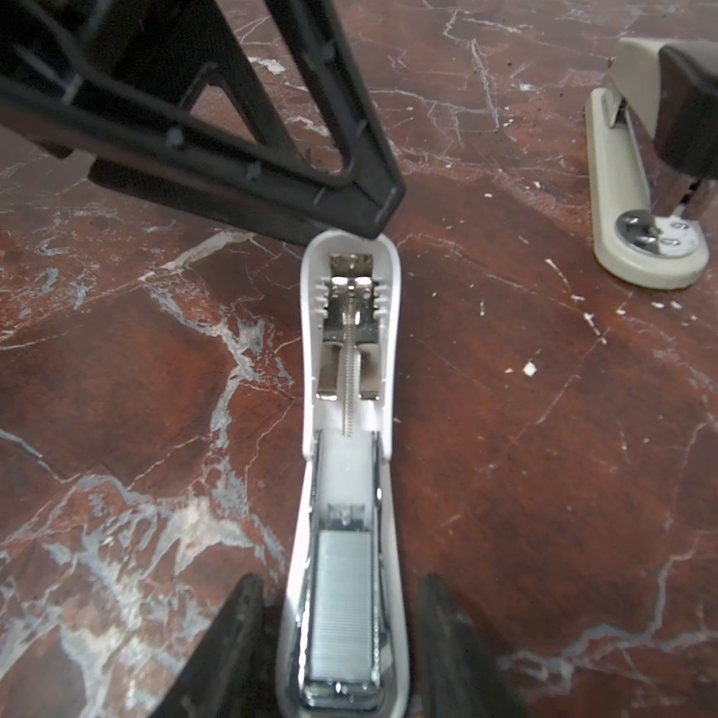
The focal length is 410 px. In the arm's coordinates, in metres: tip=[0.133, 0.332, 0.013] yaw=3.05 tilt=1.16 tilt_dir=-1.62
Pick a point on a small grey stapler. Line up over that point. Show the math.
Small grey stapler: pixel (709, 97)
Going straight down, the gripper lands at: (328, 593)
Offset right in the picture ≈ 0.118 m
Offset up in the picture ≈ 0.111 m
Picture right, in the arm's axes = (cos(yaw), sin(yaw)) = (cos(3.05), sin(3.05)) = (-0.996, 0.091)
Picture up, in the arm's axes = (-sin(yaw), cos(yaw)) = (-0.091, -0.996)
Move = offset right × picture right + offset up × picture up = 0.118 × (-0.996, 0.091) + 0.111 × (-0.091, -0.996) = (-0.128, -0.100) m
New position = tip + move = (0.133, 0.332) + (-0.128, -0.100) = (0.005, 0.232) m
Length of the move = √((-0.128)² + (-0.100)²) = 0.162 m
Lined up before moving (within 0.02 m)? 0.162 ≥ 0.02, so no
